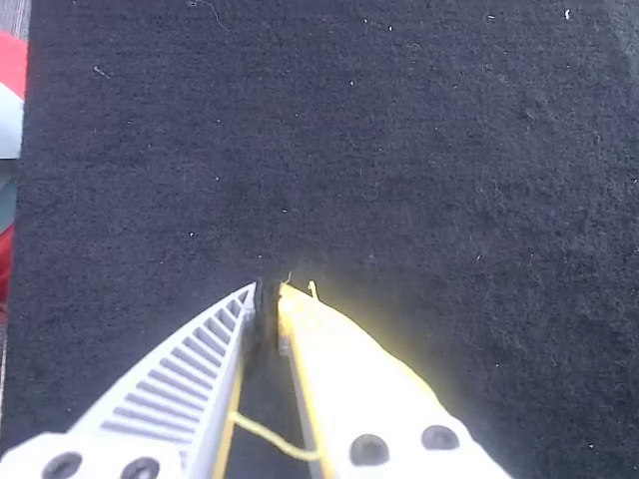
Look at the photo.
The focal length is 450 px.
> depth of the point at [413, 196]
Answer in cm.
21.1 centimeters or so.
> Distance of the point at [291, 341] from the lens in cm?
It's 11.6 centimeters away.
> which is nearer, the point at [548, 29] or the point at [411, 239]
Pretty sure it's the point at [411, 239].
